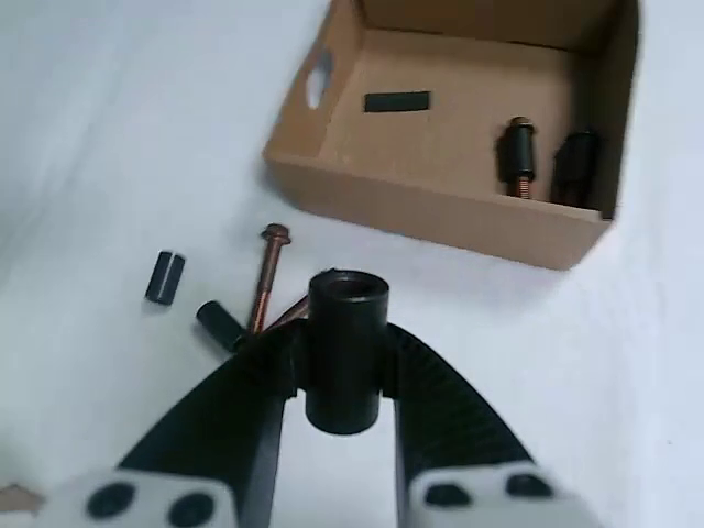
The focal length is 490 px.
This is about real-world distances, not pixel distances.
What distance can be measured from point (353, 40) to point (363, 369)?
33.5 centimetres

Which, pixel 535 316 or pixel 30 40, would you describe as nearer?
pixel 535 316

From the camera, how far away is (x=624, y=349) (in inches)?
11.25

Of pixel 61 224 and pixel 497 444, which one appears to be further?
pixel 61 224

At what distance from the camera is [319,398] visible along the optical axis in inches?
5.09

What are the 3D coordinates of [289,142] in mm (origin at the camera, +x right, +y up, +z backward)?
(-46, 78, -317)

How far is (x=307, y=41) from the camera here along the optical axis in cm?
42.3

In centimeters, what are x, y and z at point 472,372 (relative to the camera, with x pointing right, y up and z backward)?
(6.4, -6.3, -28.7)

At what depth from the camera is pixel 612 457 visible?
0.261 meters

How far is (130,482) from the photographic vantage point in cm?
7.6

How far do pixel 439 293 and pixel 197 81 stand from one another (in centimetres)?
27.5

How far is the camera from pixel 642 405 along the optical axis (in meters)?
0.272

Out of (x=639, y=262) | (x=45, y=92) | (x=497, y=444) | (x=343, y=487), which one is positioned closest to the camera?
(x=497, y=444)

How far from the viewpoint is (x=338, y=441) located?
0.279 meters

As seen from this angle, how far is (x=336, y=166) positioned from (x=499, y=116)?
152 mm

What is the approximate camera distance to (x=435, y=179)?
1.131 feet

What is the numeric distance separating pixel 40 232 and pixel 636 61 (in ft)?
1.368

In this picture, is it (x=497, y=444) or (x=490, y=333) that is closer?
(x=497, y=444)

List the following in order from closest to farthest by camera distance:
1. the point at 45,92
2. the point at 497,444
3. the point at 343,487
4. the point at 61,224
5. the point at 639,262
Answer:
1. the point at 497,444
2. the point at 343,487
3. the point at 639,262
4. the point at 61,224
5. the point at 45,92

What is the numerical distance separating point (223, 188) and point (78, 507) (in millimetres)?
316

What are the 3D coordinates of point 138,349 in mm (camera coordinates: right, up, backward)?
(-143, -54, -318)

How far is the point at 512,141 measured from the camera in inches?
13.11
